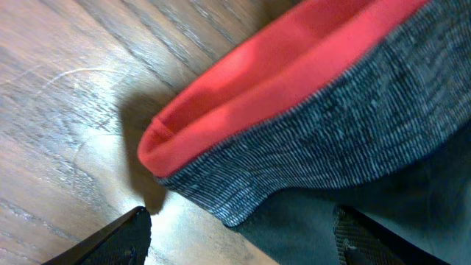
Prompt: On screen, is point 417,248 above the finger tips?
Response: No.

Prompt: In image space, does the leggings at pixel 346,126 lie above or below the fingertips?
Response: Above.

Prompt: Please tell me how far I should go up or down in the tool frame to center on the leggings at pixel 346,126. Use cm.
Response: Up by 4.6 cm.

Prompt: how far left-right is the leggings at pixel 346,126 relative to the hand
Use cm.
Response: Right by 3.0 cm.

